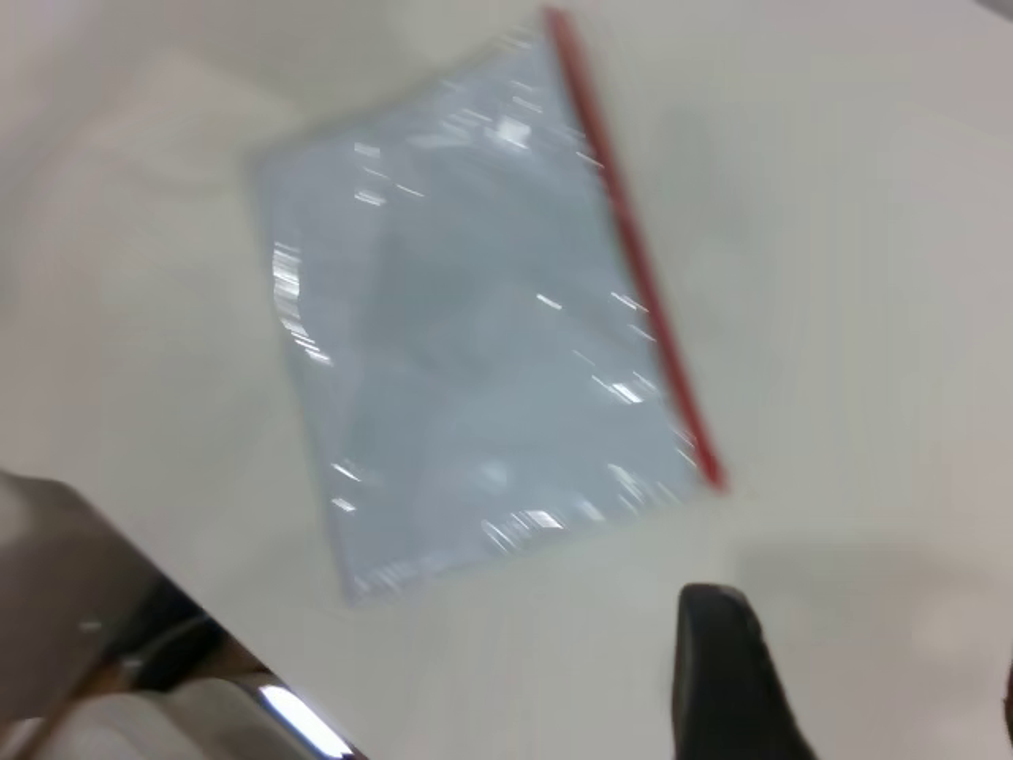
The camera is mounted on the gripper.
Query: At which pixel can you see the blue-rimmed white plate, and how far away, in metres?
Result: not in this picture
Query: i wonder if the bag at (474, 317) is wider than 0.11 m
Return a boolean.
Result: true
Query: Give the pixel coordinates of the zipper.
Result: (640, 269)
